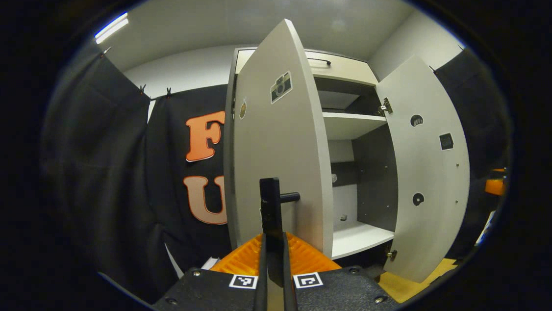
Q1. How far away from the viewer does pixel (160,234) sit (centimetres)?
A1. 62.4 cm

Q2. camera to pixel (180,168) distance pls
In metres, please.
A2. 0.766 m

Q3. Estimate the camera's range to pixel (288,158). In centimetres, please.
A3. 15.7 cm

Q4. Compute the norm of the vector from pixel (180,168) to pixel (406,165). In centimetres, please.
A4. 102.1 cm

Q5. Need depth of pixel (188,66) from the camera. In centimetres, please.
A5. 131.9 cm

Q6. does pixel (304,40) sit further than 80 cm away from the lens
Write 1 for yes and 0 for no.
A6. 1

